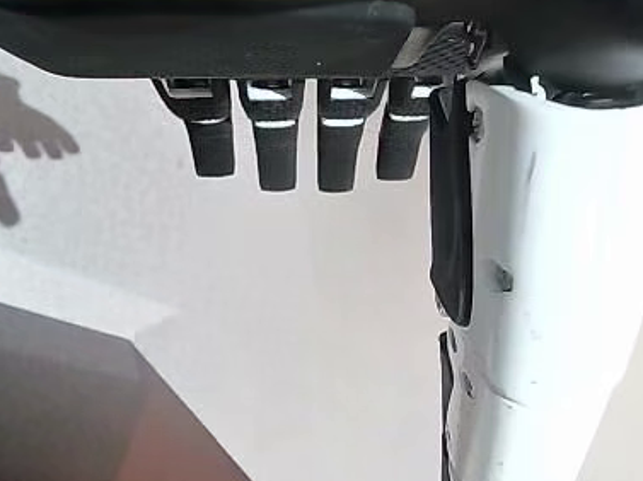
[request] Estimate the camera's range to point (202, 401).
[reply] 82.9 centimetres
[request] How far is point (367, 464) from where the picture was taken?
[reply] 110.9 centimetres
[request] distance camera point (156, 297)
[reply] 76.2 centimetres
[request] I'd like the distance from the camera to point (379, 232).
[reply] 107.6 centimetres
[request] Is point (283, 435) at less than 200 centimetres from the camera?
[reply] yes
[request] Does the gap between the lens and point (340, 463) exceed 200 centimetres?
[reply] no
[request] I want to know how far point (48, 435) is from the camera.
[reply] 39.7 centimetres
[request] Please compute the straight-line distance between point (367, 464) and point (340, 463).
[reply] 8.5 centimetres
